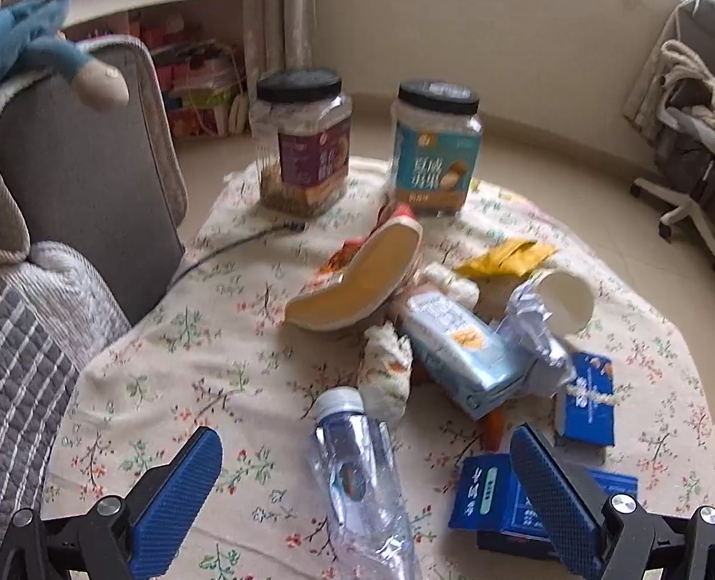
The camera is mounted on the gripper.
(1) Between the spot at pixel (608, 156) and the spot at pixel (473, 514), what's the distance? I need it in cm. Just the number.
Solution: 177.6
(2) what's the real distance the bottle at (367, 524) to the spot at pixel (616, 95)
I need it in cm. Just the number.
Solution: 180.7
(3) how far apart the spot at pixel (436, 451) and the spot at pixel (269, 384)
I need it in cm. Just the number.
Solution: 14.8
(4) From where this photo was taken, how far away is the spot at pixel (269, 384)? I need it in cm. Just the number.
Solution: 29.1
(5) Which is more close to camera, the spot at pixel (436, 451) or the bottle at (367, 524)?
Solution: bottle at (367, 524)
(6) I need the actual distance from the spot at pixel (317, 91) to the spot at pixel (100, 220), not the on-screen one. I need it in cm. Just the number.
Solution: 26.1
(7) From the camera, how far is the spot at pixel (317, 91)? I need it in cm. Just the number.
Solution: 34.5
